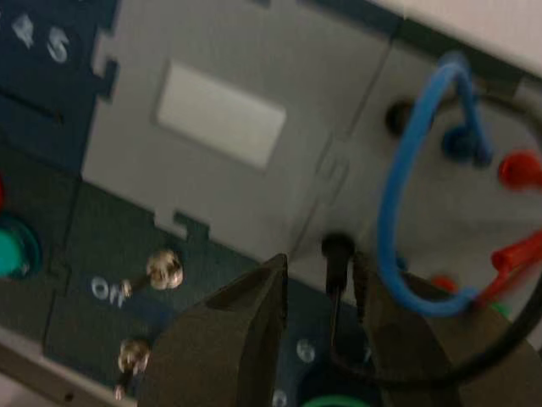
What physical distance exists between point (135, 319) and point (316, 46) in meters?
0.15

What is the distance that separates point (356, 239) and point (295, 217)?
2.6 centimetres

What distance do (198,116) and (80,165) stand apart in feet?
0.19

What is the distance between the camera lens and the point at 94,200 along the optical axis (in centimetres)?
16.4

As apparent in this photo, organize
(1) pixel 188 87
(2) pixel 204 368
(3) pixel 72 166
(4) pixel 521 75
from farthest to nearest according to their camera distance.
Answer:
(3) pixel 72 166 → (1) pixel 188 87 → (4) pixel 521 75 → (2) pixel 204 368

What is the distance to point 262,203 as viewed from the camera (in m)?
0.15

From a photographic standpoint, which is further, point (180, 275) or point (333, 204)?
point (180, 275)

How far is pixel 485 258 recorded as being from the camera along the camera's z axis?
13.3 cm

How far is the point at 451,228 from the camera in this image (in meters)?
0.13

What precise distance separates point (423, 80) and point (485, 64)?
0.068ft

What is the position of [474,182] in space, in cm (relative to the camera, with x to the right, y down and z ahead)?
(7.5, -0.8, 12.7)

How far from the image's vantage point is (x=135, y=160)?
155 mm

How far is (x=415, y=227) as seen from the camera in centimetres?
13.6

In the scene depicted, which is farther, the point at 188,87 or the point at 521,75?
the point at 188,87

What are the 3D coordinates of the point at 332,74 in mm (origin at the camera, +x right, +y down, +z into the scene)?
(22, -46, 128)

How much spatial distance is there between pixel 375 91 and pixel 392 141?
1.9 centimetres

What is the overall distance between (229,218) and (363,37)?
0.09 m

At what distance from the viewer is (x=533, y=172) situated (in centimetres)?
11.7

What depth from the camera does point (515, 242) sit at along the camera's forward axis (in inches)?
5.08

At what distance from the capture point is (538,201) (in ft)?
0.41

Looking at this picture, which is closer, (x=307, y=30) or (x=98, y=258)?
(x=307, y=30)

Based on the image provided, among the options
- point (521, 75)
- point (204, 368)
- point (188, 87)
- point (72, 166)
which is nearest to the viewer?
point (204, 368)

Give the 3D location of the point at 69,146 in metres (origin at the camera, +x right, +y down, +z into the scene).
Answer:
(-0.085, -0.024, 0.159)
